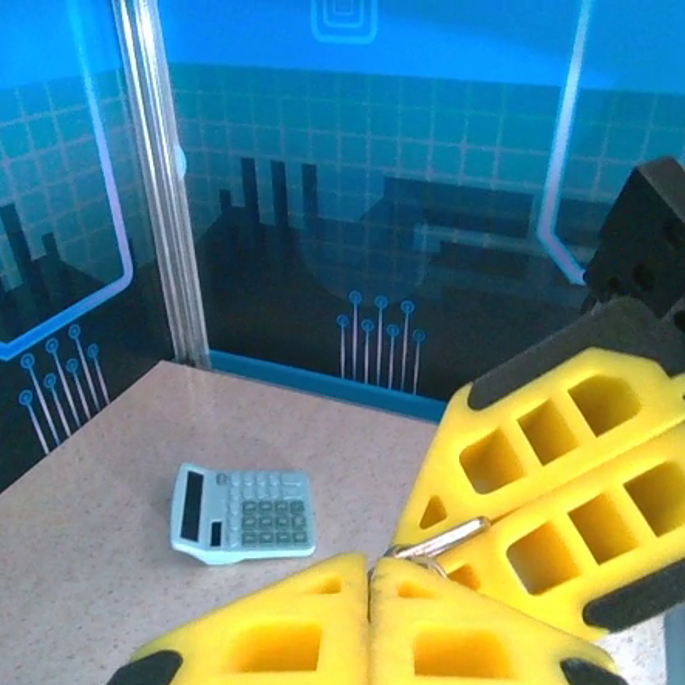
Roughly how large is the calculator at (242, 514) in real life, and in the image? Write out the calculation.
True span ≈ 14.4 cm
Endpoints: (172, 514), (313, 514)
Span in the image = 313 - 172 = 141 px
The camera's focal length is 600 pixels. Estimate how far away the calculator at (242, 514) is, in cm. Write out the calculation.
Depth = focal length * true span / span in the image = 600 * 14.4 / 141 = 61.3 cm
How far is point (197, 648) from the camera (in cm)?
6.4
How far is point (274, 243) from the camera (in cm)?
81.3
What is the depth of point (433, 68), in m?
0.629
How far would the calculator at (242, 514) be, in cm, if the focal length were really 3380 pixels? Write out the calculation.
Depth = focal length * true span / span in the image = 3380 * 14.4 / 141 = 345.2 cm
